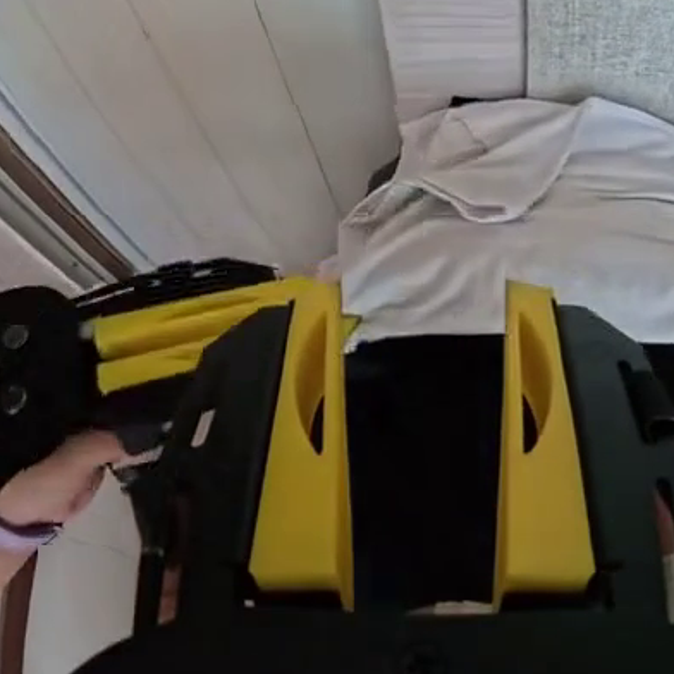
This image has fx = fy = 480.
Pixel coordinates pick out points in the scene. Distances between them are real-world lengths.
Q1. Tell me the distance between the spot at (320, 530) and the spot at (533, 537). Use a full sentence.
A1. Going straight from the spot at (320, 530) to the spot at (533, 537) covers 0.031 m.

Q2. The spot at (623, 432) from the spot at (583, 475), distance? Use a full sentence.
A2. distance from the spot at (623, 432) to the spot at (583, 475) is roughly 0.012 m

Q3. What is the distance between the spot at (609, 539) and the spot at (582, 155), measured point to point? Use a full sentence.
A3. The distance separating the spot at (609, 539) and the spot at (582, 155) is roughly 0.307 m.

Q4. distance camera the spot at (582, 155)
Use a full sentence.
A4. In camera coordinates, the spot at (582, 155) has a depth of 0.289 m.

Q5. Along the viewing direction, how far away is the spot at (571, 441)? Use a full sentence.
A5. The spot at (571, 441) has a depth from the camera of 0.072 m.

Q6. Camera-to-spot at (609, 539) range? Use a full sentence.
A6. Seen from the camera, the spot at (609, 539) lies at a depth of 0.059 m.

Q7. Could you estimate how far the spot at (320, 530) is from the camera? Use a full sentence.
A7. The spot at (320, 530) has a depth from the camera of 0.068 m.

